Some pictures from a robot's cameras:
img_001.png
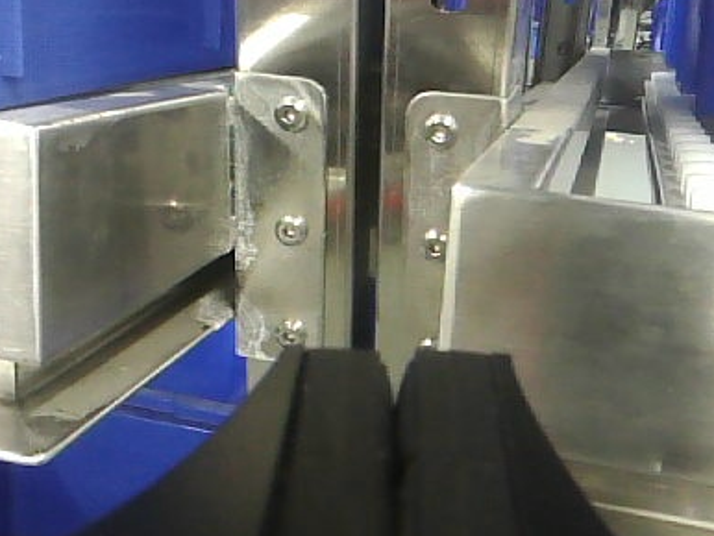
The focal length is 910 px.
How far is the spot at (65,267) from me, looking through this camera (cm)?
around 27 cm
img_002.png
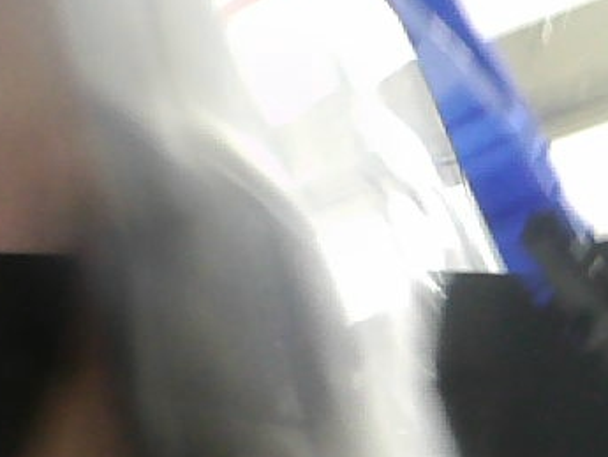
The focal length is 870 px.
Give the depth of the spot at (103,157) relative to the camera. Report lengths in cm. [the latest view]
around 13 cm
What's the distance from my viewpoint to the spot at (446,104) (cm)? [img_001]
around 36 cm
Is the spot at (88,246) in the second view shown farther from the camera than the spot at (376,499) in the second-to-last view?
yes
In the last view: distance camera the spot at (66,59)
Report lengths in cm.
around 14 cm
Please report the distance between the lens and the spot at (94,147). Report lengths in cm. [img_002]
around 14 cm
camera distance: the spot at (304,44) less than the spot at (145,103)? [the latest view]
no
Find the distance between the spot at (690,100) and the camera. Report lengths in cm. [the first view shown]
around 70 cm
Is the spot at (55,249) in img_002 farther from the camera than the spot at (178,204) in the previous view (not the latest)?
no
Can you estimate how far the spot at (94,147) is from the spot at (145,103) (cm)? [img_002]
around 1 cm
